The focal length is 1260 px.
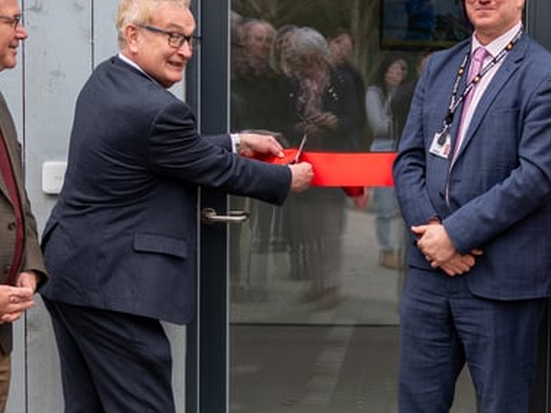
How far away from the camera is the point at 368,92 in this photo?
14.9ft

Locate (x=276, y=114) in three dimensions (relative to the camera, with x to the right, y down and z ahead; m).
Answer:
(0.01, -0.33, 4.54)

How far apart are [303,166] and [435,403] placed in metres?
0.93

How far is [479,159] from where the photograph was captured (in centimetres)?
409

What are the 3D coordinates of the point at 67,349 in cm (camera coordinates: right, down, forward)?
(-68, 47, 410)

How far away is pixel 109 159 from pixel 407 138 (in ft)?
3.44

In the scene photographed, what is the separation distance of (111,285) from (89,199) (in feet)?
0.91

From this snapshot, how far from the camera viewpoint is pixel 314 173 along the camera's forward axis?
4.46m

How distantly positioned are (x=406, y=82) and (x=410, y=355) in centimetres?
99

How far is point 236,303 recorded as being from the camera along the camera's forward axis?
4.57 meters

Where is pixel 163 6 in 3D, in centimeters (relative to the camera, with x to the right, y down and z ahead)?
(-35, -62, 393)

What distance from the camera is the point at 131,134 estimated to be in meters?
3.86

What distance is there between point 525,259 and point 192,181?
3.64 ft

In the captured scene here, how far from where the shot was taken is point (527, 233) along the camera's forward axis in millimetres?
4086

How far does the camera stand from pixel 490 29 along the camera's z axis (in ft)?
13.6

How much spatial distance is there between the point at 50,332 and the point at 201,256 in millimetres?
599

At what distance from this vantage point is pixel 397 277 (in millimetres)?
4580

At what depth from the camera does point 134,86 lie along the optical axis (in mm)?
3920
